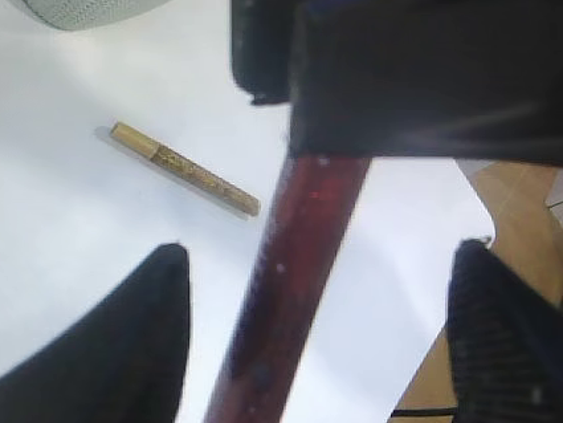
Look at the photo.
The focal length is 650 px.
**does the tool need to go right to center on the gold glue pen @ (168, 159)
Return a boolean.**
false

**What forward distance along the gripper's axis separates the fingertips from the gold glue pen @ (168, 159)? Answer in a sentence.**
Along where the gripper points, the separation between its tips and the gold glue pen @ (168, 159) is 31.0 cm.

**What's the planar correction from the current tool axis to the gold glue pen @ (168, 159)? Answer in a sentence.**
To line the gripper up with the gold glue pen @ (168, 159) in its own frame, it should move 10.2 cm left and 11.9 cm down.

